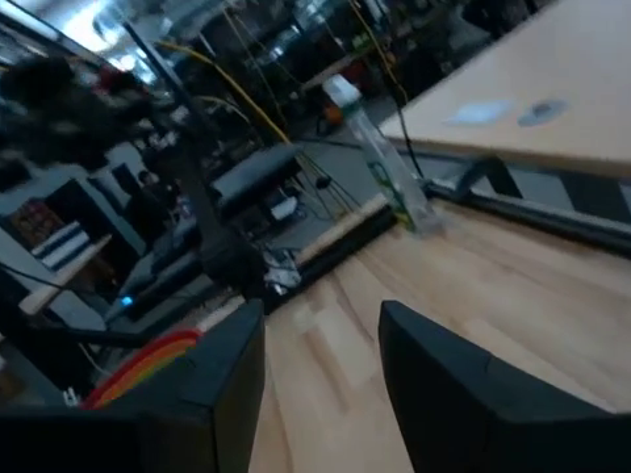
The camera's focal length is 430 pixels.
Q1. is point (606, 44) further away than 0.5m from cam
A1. Yes.

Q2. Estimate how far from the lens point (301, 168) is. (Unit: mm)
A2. Depth: 1251mm.

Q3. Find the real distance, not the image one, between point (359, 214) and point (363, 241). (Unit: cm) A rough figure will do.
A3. It's about 13cm.

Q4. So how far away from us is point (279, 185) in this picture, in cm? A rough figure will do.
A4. Approximately 123cm.

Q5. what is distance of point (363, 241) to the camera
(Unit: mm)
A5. 790mm.

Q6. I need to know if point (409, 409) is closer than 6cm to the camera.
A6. No.

